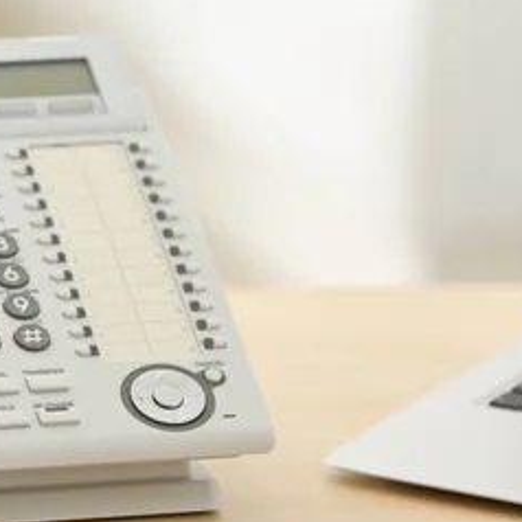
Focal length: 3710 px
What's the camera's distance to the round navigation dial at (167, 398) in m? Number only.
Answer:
1.78
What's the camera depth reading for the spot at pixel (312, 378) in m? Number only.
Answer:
2.01
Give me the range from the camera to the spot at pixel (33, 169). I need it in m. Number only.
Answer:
1.87
